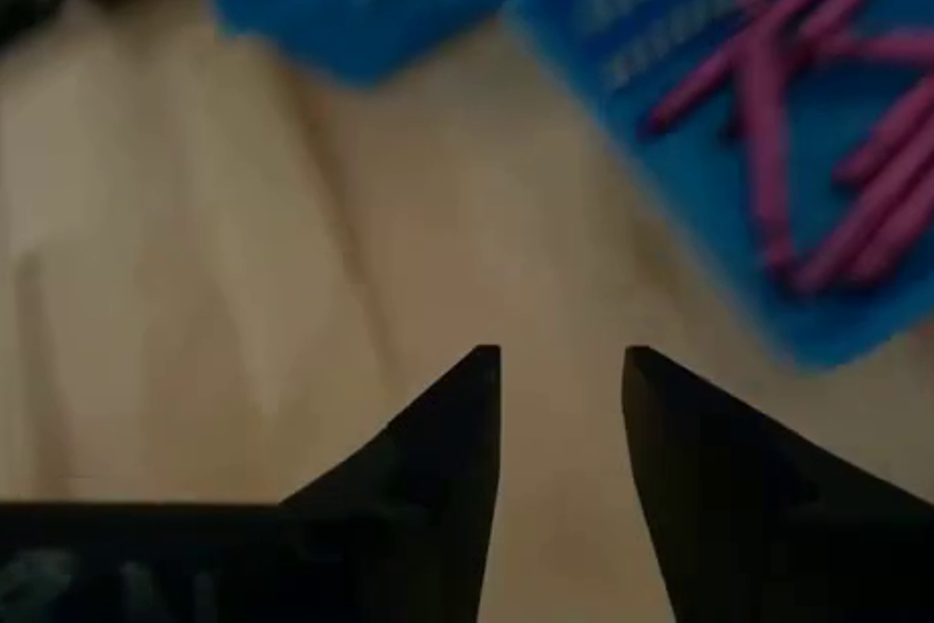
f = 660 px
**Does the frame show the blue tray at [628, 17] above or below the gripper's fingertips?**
above

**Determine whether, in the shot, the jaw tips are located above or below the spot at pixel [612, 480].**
above

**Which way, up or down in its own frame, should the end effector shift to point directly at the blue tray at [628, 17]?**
up

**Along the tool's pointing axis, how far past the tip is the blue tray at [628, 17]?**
94 mm

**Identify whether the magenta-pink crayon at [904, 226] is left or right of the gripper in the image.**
right

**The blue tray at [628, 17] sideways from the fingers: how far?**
22 mm right

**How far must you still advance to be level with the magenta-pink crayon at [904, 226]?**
58 mm

